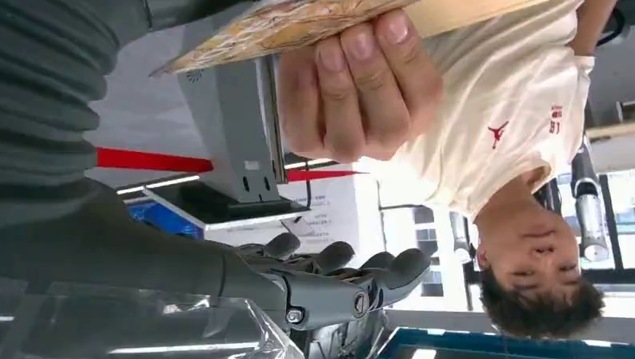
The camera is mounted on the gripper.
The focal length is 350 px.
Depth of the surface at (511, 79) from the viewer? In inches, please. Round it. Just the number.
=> 25
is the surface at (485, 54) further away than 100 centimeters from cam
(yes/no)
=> no
